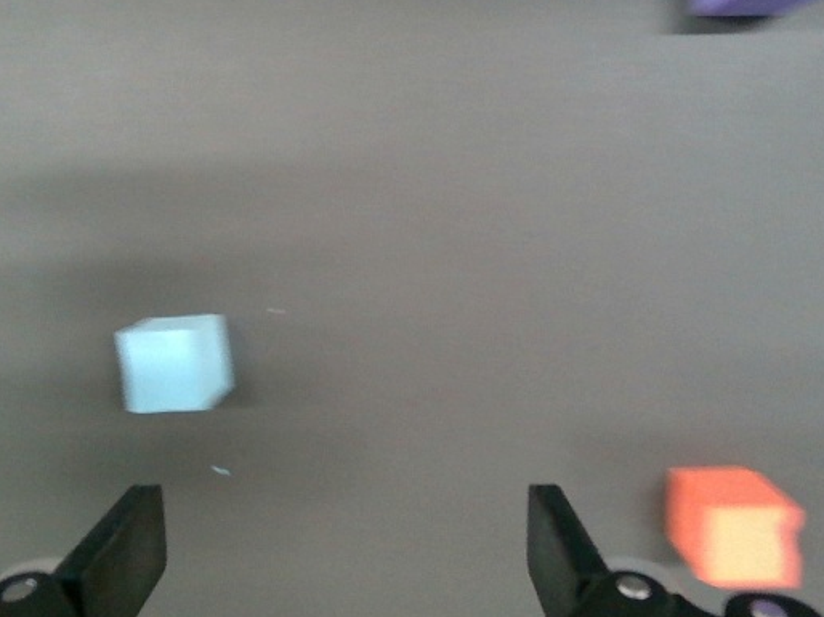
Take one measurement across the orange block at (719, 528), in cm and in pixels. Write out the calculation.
Real span ≈ 11.3 cm
Edges: (666, 528), (802, 528)
Apparent span = 802 - 666 = 136 px
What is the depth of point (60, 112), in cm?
49.4
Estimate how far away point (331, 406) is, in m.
0.522
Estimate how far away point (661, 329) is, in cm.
49.3
